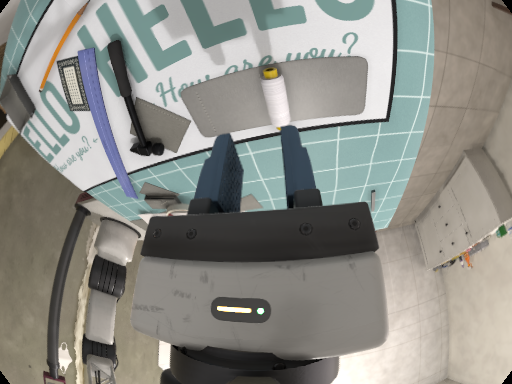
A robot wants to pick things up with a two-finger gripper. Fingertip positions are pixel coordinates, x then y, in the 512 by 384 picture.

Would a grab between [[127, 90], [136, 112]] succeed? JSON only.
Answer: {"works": false, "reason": "too_narrow"}

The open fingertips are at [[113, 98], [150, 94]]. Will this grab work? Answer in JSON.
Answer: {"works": true}

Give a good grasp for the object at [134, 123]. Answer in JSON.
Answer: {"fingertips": [[121, 102], [142, 100]]}

